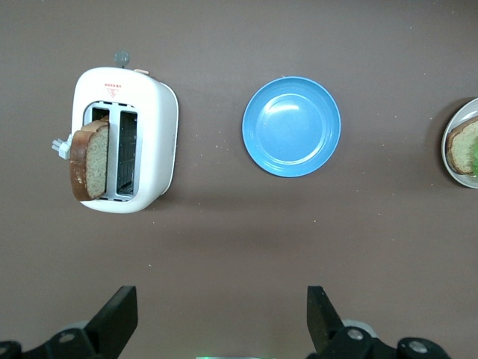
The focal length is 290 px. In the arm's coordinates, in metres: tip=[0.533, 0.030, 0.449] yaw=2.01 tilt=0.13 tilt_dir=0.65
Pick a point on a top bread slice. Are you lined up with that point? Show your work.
Top bread slice: pixel (88, 152)
Where the gripper would land: (230, 165)
Offset right in the image: about -0.179 m
Offset up in the image: about 0.058 m
Image right, in the arm's axes = (cos(yaw), sin(yaw)) = (cos(2.01), sin(2.01)) = (-0.425, 0.905)
Image up, in the arm's axes = (-sin(yaw), cos(yaw)) = (-0.905, -0.425)
Move = offset right * image right + offset up * image up = -0.179 * (-0.425, 0.905) + 0.058 * (-0.905, -0.425) = (0.024, -0.187) m
Target = tip + move = (0.533, 0.030) + (0.024, -0.187) = (0.557, -0.157) m
Length of the move = sqrt(0.024^2 + (-0.187)^2) = 0.189 m
Lined up (within 0.02 m)? 0.189 >= 0.02, so no
